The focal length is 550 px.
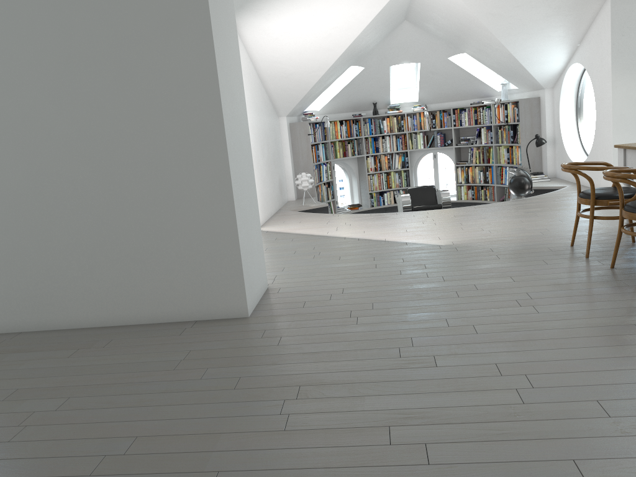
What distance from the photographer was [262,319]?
3.67 metres

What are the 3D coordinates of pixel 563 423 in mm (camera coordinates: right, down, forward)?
(947, 776, 2121)

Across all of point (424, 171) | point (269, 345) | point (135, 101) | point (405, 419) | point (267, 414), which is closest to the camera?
point (405, 419)

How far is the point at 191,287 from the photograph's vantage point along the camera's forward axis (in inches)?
148

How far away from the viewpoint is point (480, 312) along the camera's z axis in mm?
3382

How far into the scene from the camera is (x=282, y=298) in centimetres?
409

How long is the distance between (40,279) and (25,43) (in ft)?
5.19

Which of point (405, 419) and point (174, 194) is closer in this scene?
point (405, 419)

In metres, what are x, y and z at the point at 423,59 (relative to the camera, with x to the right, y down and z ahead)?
(1.96, -3.01, 10.18)

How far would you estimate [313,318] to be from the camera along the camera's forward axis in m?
3.58

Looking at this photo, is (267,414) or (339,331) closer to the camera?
(267,414)

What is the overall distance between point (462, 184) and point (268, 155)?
4628mm

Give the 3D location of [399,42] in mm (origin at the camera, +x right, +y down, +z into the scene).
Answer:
(1452, -3191, 9789)

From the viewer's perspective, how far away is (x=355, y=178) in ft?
38.4

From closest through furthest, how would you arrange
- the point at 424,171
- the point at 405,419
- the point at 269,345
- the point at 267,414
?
the point at 405,419 → the point at 267,414 → the point at 269,345 → the point at 424,171

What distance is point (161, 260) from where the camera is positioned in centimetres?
373

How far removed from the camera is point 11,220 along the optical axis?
3.79 meters

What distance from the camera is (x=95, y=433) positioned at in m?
2.41

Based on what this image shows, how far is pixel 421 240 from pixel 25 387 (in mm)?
3738

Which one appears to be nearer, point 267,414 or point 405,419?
point 405,419

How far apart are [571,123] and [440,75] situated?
2710mm

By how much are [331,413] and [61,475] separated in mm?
1084

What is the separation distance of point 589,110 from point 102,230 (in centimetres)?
2916
